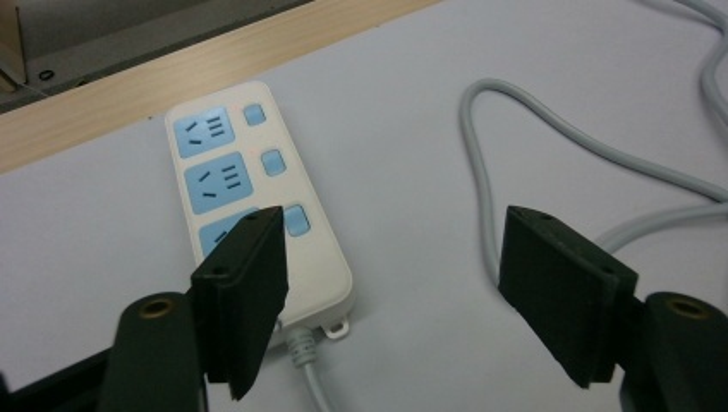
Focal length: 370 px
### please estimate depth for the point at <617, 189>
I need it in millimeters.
235 millimeters

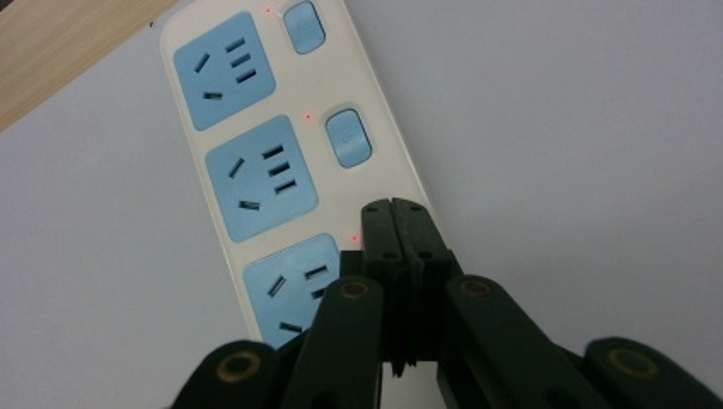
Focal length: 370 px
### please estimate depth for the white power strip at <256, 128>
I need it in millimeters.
124 millimeters

